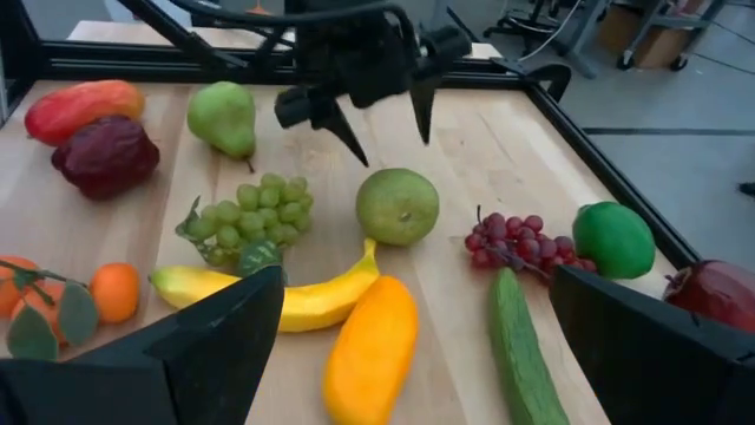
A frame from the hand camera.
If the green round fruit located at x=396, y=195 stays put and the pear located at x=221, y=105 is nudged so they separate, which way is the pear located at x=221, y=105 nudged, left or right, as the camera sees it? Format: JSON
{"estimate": "left"}

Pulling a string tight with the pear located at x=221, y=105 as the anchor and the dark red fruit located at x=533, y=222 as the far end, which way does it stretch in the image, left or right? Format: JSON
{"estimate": "right"}

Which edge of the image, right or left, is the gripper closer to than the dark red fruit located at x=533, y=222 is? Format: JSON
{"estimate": "left"}

